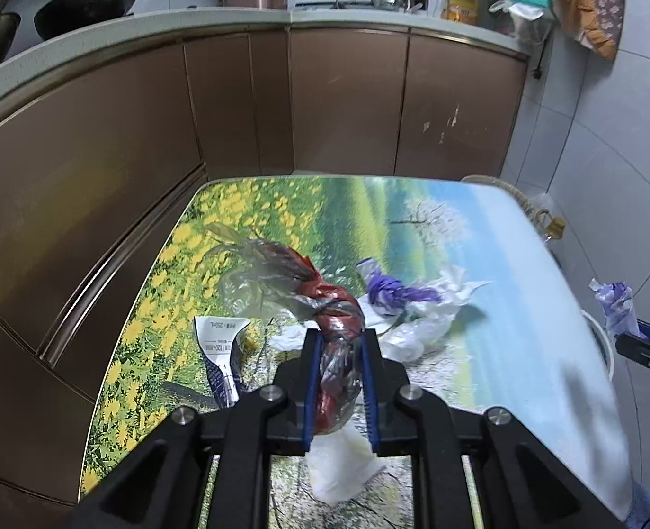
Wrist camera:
Input: Check: the point at (178, 401) nearer than 20 in to camera?
Output: yep
Input: Point to the table.
Output: (511, 320)
